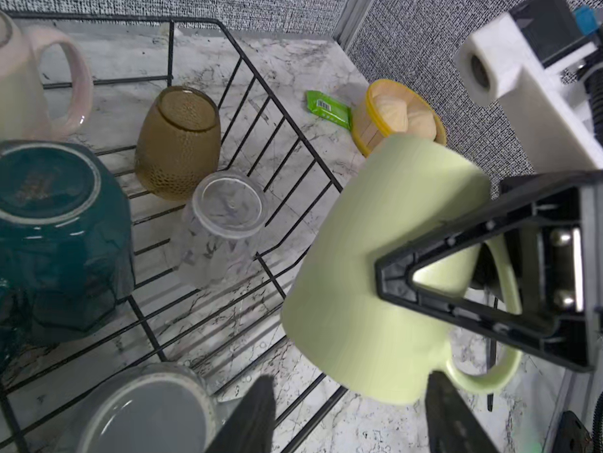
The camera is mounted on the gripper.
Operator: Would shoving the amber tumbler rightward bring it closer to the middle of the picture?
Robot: yes
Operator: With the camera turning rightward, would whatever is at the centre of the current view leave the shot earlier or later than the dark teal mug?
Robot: later
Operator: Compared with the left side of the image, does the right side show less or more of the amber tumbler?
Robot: less
